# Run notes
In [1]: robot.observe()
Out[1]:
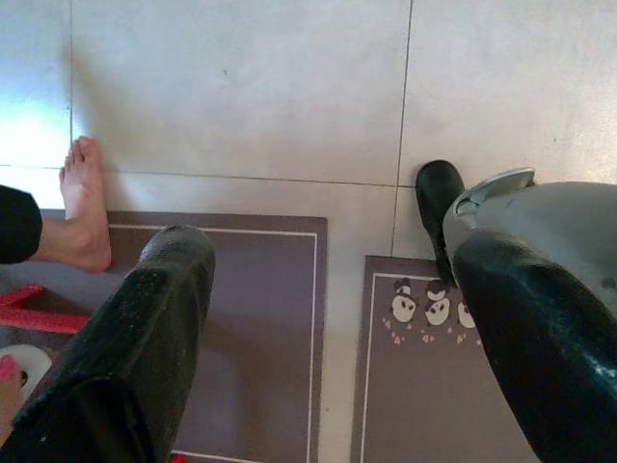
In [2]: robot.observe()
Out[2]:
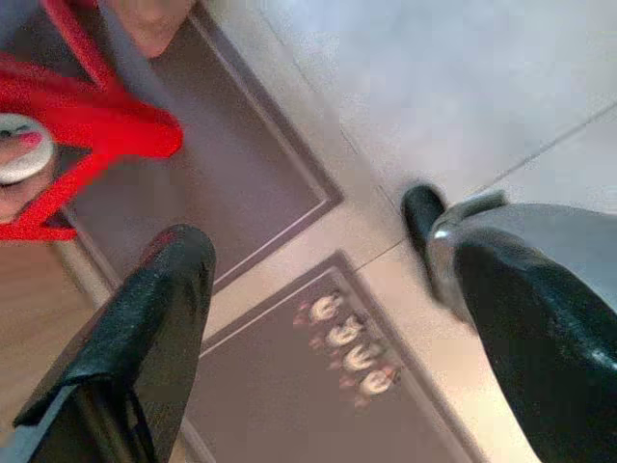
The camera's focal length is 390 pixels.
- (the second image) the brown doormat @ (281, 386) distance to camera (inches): 28.5
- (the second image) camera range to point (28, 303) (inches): 26.5
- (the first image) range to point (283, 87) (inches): 24.2
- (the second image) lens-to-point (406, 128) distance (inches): 24.6
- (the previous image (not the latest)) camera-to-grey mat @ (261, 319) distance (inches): 26.2
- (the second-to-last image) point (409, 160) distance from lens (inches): 23.9
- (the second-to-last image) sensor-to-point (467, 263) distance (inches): 3.7
